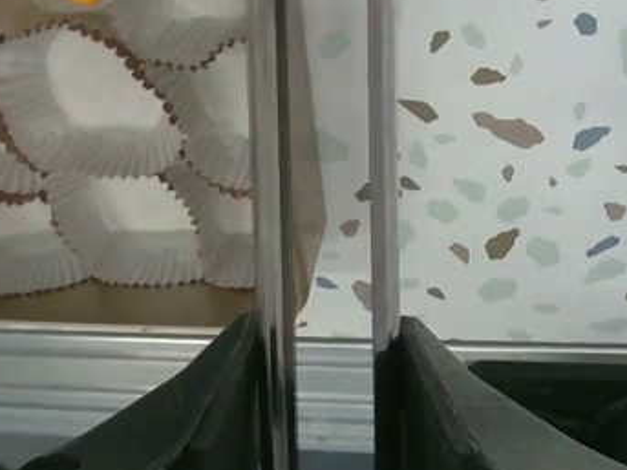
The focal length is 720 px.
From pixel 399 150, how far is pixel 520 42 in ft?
0.224

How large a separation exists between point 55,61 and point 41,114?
0.080 ft

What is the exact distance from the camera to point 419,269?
35.5cm

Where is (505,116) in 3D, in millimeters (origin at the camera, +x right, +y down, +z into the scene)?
(81, -50, 300)

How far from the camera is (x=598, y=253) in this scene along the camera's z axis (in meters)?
0.332

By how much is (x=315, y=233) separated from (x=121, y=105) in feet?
0.346

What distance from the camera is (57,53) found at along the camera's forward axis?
0.314 m

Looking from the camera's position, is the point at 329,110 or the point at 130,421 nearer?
the point at 130,421

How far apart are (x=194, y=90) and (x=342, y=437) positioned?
239 millimetres

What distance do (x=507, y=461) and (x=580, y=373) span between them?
32.0 cm

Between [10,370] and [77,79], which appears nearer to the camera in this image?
[77,79]

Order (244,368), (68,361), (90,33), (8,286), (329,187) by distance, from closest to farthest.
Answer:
(244,368) < (90,33) < (329,187) < (8,286) < (68,361)

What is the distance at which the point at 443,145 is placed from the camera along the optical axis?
1.028 ft

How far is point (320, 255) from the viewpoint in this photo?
35.9 cm

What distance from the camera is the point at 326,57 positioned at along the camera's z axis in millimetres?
299

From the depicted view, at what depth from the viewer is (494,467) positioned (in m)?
0.071

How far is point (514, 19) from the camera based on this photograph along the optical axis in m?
0.277

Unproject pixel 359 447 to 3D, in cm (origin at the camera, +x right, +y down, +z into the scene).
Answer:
(2.8, 12.9, 43.5)

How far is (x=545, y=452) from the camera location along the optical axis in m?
0.077

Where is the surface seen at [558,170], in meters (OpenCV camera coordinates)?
(0.107, -0.028, 0.311)

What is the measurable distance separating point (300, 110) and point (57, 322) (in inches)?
5.93

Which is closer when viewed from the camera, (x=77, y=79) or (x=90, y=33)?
(x=90, y=33)

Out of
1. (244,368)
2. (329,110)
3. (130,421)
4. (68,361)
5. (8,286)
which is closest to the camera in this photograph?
(130,421)
